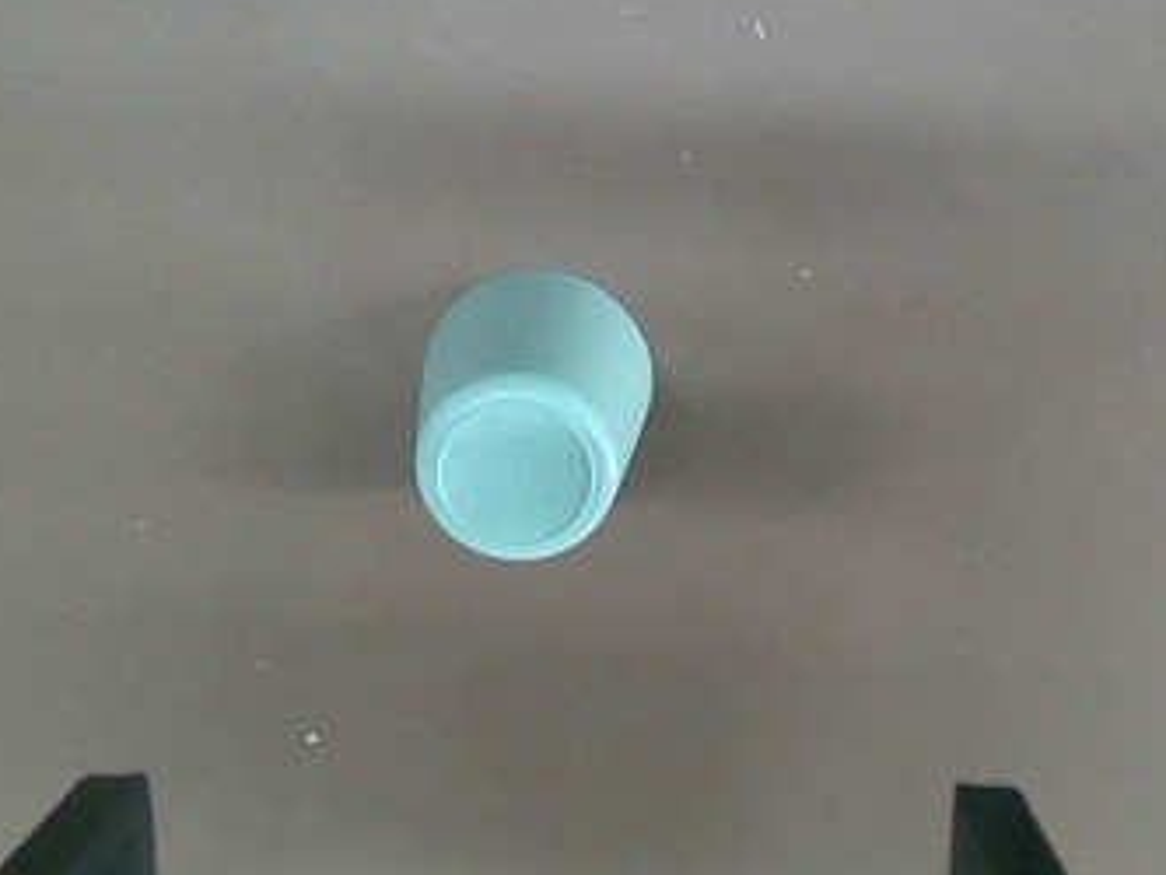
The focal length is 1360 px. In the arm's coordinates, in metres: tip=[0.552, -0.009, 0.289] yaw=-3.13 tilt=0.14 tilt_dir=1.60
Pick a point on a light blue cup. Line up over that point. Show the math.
Light blue cup: pixel (533, 372)
Where the gripper would land: (610, 277)
Gap right in the picture ~ -0.020 m
Gap up in the picture ~ -0.010 m
Picture right, in the arm's axes = (cos(yaw), sin(yaw)) = (cos(-3.13), sin(-3.13)) = (-1.000, -0.012)
Picture up, in the arm's axes = (-sin(yaw), cos(yaw)) = (0.012, -1.000)
Move = gap right * picture right + gap up * picture up = -0.020 * (-1.000, -0.012) + (-0.010) * (0.012, -1.000) = (0.020, 0.010) m
Goal = tip + move = (0.552, -0.009) + (0.020, 0.010) = (0.572, 0.001) m
Distance to move = sqrt(0.020**2 + 0.010**2) = 0.022 m
Lined up before moving (within 0.02 m)? 0.022 >= 0.02, so no
